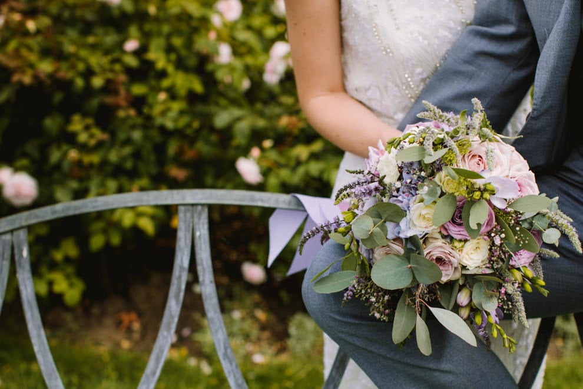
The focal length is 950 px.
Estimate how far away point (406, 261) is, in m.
1.12
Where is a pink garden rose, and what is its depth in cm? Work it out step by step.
Pixel: (459, 223)
Edge pixels: (439, 227), (494, 218)
Apparent size = sqrt((494 - 439)^2 + (227 - 218)^2) = 56 px
Physical size ≈ 6.4 cm
Depth = focal length * physical size / apparent size = 950 * 6.4 / 56 = 108.6 cm
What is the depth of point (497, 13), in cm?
132.8
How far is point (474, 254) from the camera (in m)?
1.10
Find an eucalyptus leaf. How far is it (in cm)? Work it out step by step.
Pixel: (403, 319)
Edge pixels: (398, 343), (407, 292)
Apparent size = sqrt((407 - 398)^2 + (343 - 292)^2) = 52 px
Physical size ≈ 6.1 cm
Depth = focal length * physical size / apparent size = 950 * 6.1 / 52 = 111.4 cm
